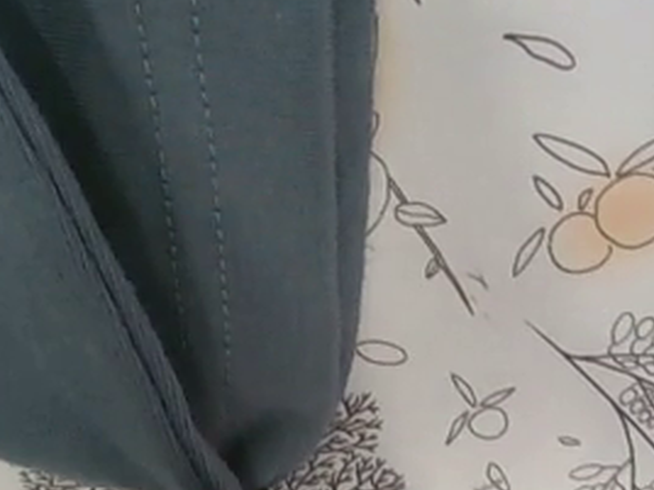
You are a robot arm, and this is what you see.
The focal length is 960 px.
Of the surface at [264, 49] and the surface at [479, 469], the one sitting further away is the surface at [479, 469].
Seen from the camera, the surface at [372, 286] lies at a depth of 0.13 metres.
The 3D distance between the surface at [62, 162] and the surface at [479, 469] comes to 0.08 metres.
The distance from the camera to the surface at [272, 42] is 0.11 metres.
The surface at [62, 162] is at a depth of 0.12 metres.
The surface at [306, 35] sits 0.11 metres from the camera.
